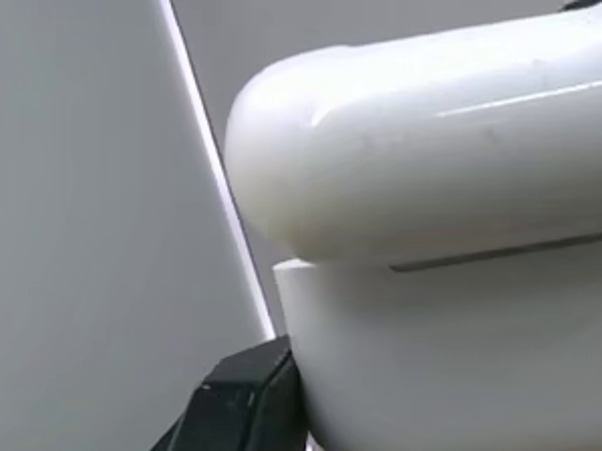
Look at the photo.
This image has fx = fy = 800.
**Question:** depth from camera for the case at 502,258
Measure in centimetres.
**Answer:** 8.0 cm

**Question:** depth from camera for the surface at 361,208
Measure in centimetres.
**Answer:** 7.2 cm

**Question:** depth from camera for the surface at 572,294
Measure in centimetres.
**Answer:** 8.0 cm

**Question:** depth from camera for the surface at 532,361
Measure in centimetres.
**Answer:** 8.1 cm

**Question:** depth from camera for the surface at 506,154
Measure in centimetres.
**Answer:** 6.8 cm

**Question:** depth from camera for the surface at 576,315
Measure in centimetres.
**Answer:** 8.0 cm

